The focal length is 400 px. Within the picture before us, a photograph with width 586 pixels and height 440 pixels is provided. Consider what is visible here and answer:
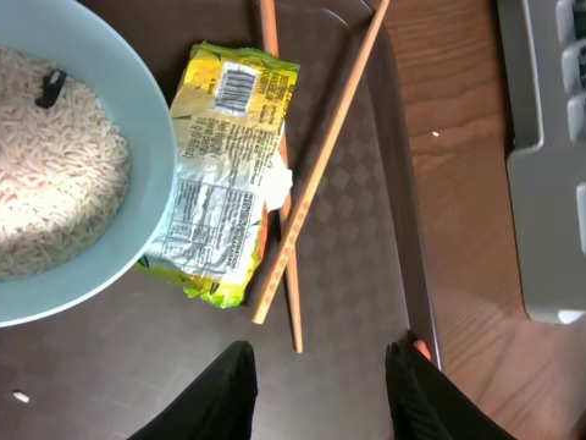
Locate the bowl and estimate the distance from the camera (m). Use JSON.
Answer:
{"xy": [28, 183], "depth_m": 0.170}

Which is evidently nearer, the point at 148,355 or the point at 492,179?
the point at 148,355

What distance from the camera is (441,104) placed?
0.316 meters

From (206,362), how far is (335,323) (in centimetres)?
8.6

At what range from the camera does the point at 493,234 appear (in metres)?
0.349

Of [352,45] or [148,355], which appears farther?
[352,45]

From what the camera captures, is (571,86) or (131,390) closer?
(131,390)

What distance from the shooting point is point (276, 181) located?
0.211 metres

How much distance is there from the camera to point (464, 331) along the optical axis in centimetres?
32.9

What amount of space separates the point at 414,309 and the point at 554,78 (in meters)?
0.225

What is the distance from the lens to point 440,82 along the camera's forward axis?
31.5 centimetres

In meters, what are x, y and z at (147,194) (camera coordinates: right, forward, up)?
(-0.064, 0.179, 0.011)

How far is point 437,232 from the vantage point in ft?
1.027

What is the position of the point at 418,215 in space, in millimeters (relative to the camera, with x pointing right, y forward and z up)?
(94, 290, 3)

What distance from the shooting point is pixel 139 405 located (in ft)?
0.669

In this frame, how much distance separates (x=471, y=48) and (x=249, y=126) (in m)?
0.254

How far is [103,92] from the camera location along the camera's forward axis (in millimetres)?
183

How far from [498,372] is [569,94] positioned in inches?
9.88

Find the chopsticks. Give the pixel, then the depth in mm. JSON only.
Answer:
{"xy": [326, 159], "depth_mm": 239}
